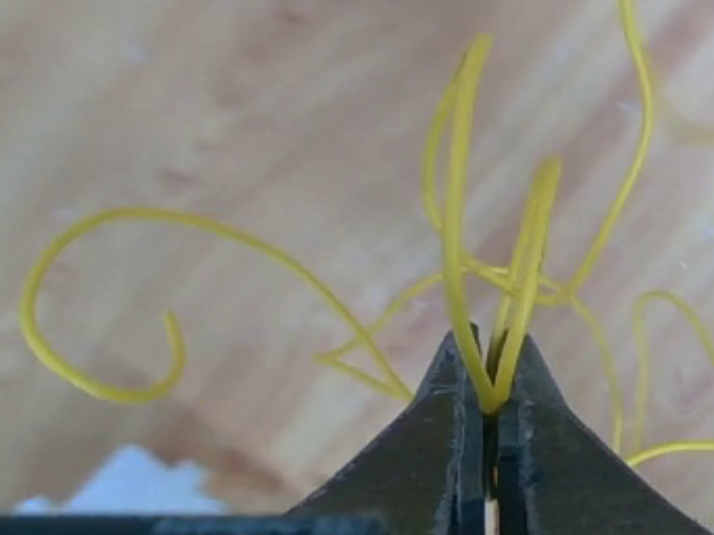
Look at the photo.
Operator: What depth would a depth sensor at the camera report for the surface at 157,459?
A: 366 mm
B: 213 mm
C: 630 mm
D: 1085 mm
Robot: A
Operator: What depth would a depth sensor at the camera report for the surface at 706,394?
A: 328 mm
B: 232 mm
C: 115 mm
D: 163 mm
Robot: A
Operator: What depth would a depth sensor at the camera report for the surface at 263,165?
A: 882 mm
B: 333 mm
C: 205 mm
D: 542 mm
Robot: B
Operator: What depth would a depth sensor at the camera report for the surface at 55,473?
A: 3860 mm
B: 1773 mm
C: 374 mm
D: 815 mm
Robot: C
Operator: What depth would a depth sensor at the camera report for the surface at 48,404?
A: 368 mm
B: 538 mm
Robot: A
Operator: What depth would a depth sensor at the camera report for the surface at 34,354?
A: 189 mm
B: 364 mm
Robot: B
